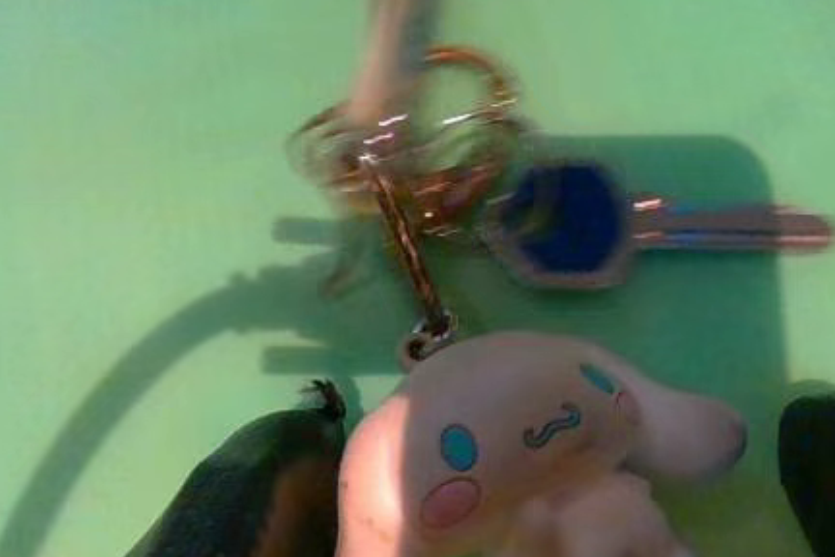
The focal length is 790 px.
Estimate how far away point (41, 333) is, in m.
0.111
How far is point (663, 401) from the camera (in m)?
0.096
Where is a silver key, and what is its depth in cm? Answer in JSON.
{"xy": [565, 231], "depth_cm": 10.7}
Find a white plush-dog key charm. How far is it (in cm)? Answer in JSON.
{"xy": [513, 451], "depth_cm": 8.2}
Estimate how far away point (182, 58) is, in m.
0.121
